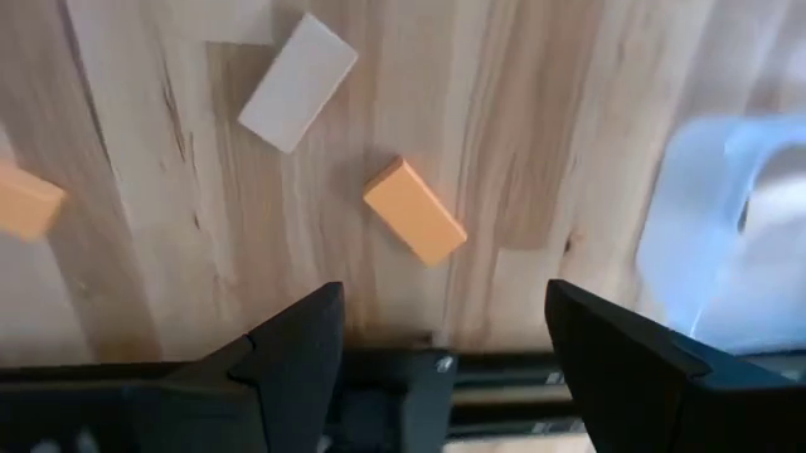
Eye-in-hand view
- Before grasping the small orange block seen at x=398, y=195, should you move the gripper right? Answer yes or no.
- no
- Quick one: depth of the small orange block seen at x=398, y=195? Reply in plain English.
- The small orange block seen at x=398, y=195 sits about 9 inches away.
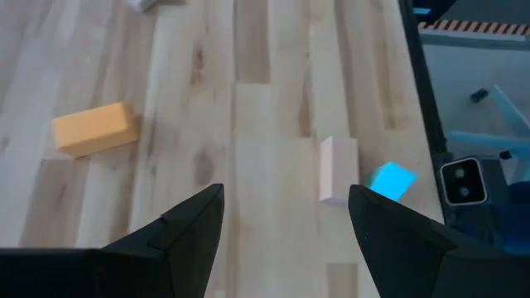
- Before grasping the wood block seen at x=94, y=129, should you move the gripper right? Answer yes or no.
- no
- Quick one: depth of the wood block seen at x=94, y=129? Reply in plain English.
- The wood block seen at x=94, y=129 sits about 9 inches away.
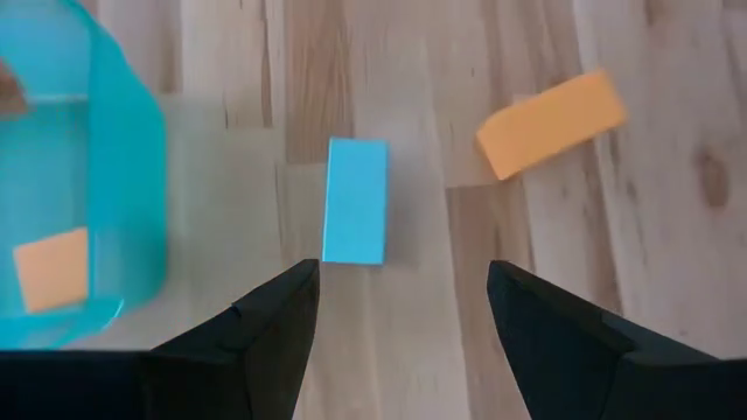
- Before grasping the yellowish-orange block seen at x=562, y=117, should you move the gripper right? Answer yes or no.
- yes
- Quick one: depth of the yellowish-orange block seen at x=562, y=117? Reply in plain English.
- The yellowish-orange block seen at x=562, y=117 sits about 7 inches away.
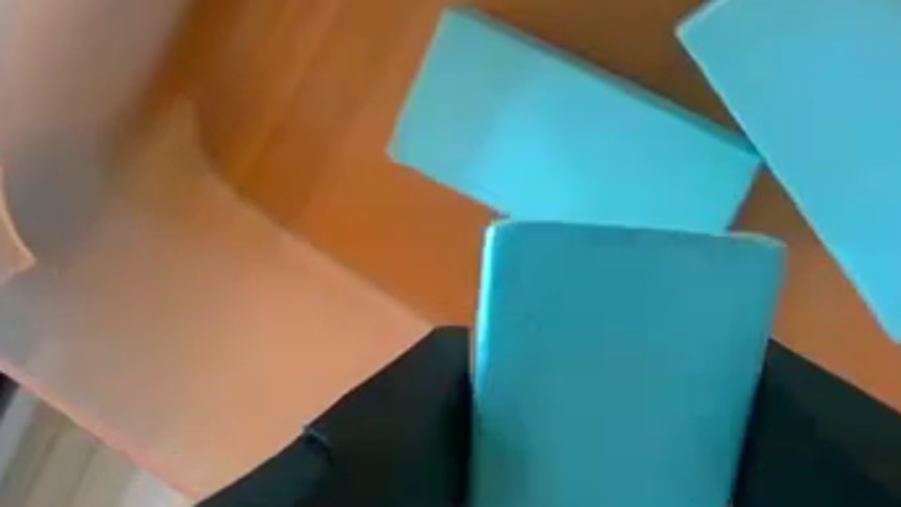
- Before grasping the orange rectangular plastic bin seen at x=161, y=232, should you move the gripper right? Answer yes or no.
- no
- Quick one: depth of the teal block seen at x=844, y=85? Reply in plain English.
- The teal block seen at x=844, y=85 sits about 5 inches away.
